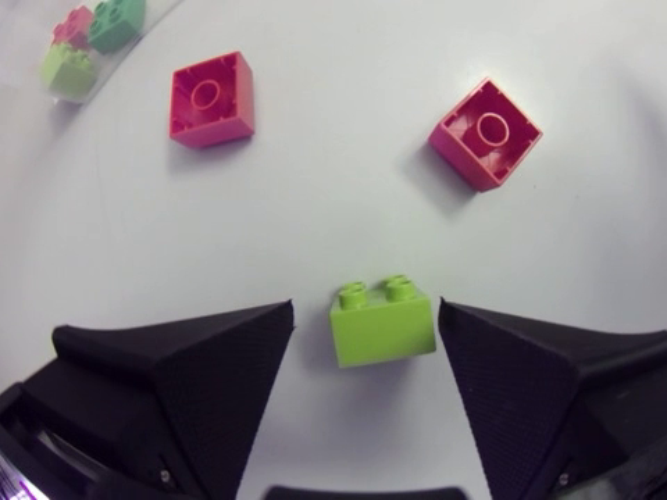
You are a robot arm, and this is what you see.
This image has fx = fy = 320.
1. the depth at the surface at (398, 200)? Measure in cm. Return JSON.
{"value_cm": 12.2}
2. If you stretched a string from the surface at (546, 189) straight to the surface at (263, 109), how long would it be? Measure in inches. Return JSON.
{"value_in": 5.2}
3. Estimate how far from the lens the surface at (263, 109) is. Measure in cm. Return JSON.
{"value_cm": 12.5}
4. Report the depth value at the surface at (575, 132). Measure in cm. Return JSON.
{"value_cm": 11.3}
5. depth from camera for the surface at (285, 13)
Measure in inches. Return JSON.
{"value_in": 4.8}
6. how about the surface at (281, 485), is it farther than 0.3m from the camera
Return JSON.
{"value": false}
